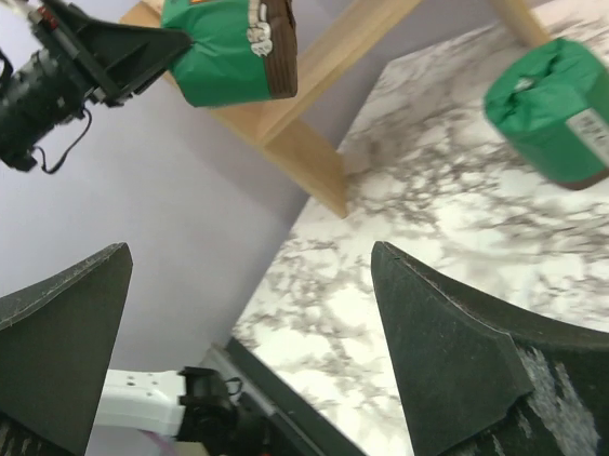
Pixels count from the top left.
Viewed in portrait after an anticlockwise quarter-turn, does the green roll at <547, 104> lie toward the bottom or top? top
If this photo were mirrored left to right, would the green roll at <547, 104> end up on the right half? no
